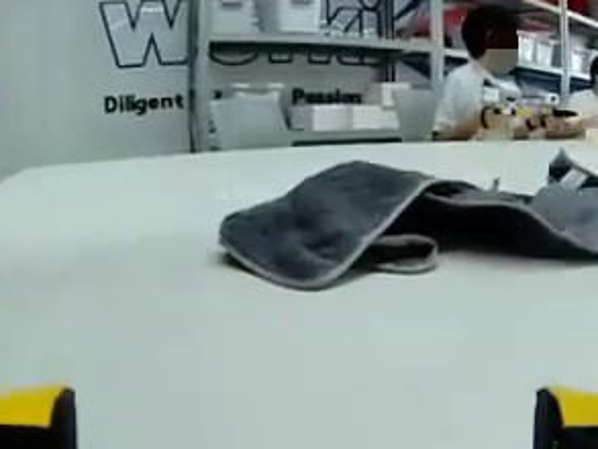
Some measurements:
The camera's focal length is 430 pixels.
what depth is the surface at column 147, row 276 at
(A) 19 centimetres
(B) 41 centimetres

B

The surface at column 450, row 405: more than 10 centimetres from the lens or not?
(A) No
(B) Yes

B

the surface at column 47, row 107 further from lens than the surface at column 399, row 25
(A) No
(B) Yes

A

